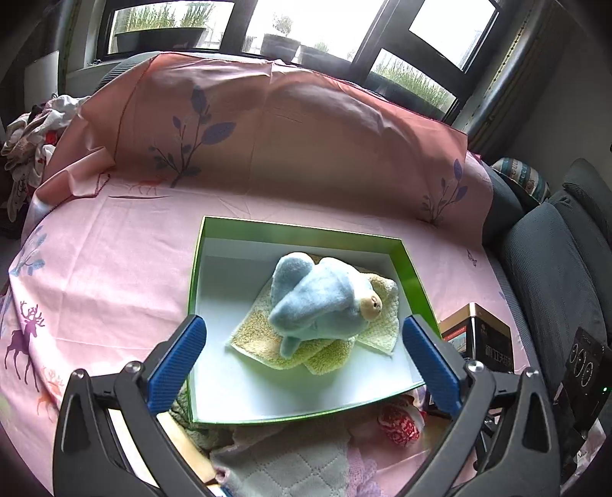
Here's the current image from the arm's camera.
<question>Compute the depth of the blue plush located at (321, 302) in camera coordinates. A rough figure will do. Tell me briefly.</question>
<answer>18 centimetres from the camera.</answer>
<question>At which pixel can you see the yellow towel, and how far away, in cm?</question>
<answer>(268, 344), 23 centimetres</answer>
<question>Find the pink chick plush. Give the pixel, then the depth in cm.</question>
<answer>The camera can't see the pink chick plush from here.</answer>
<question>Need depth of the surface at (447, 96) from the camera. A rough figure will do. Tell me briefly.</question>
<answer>97 centimetres or so.</answer>
